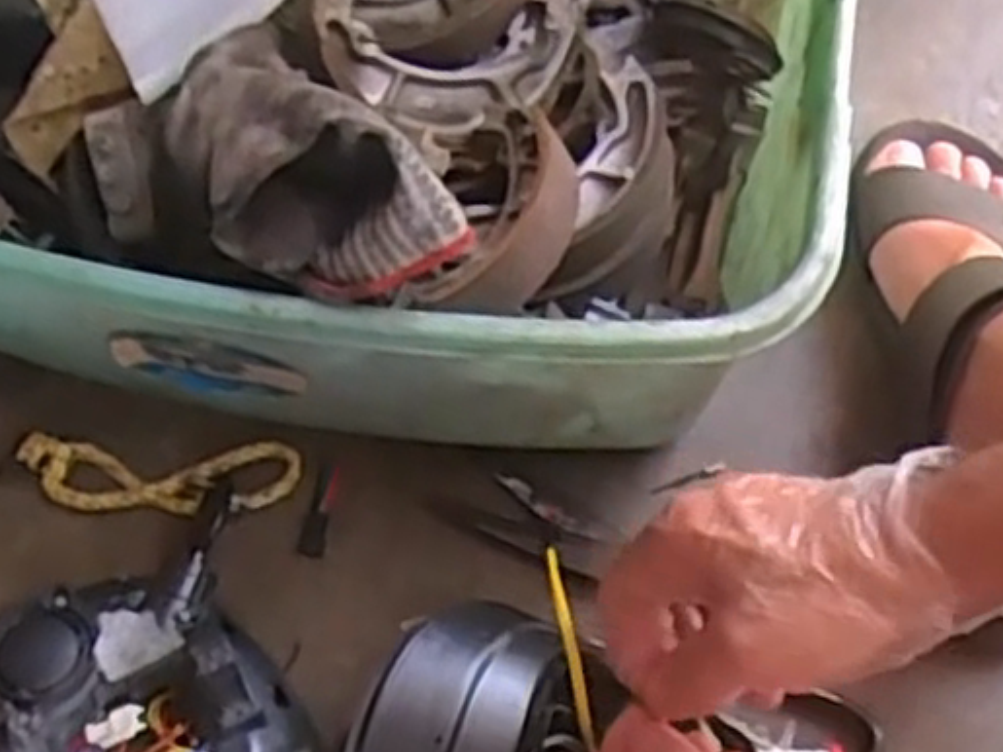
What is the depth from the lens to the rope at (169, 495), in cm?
57.1
